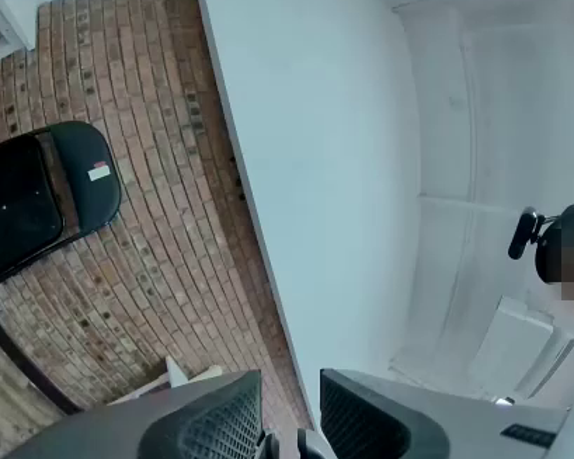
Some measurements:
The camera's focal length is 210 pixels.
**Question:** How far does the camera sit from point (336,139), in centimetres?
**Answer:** Roughly 114 cm.

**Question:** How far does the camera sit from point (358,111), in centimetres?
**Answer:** Roughly 120 cm.

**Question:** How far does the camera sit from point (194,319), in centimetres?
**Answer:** Roughly 97 cm.

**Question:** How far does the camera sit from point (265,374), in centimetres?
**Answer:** Roughly 129 cm.

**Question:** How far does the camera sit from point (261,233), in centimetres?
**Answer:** Roughly 99 cm.

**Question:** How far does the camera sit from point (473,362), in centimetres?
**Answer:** Roughly 155 cm.

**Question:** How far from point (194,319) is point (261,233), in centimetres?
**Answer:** Roughly 56 cm.

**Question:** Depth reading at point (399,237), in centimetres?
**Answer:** Roughly 171 cm.

